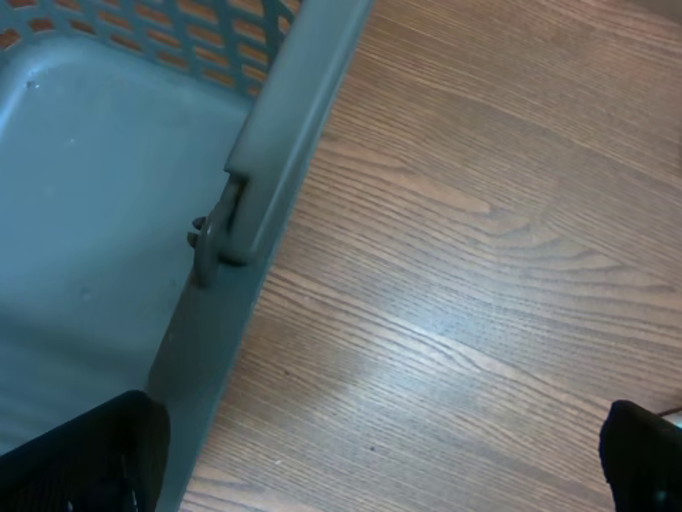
* **the grey basket at (101, 98) offset left or right:** left by 9.1 in
* **viewer distance to the grey basket at (101, 98):** 14.9 in
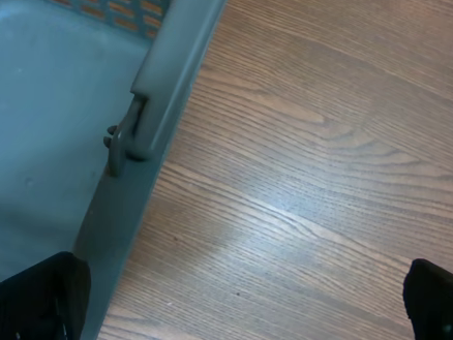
* **the grey basket at (40, 39) offset left or right:** left by 9.1 in
* **viewer distance to the grey basket at (40, 39):** 14.9 in
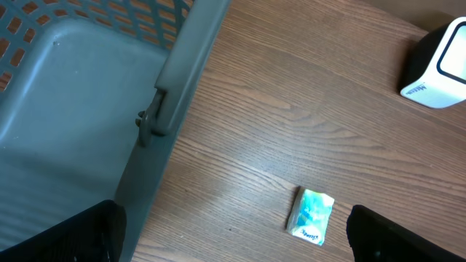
* **the green packet at (311, 211) offset left or right:** right by 4.6 in
* **viewer distance to the green packet at (311, 211):** 13.9 in
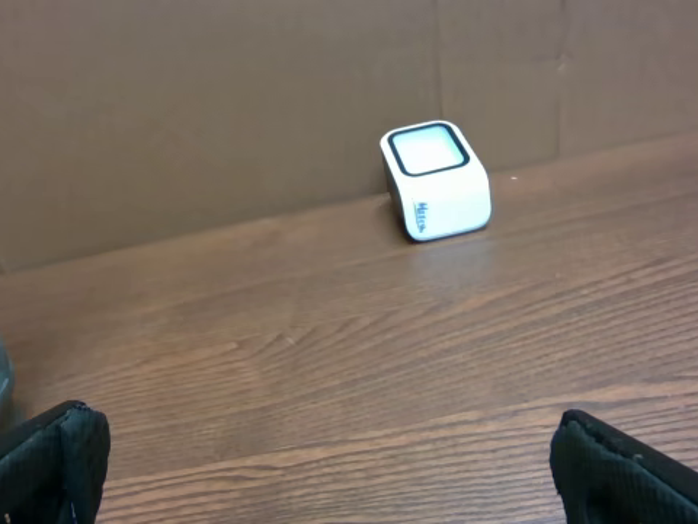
* **the white box-shaped scanner at (436, 175) offset left or right:** right by 4.4 in
* **viewer distance to the white box-shaped scanner at (436, 175):** 18.6 in
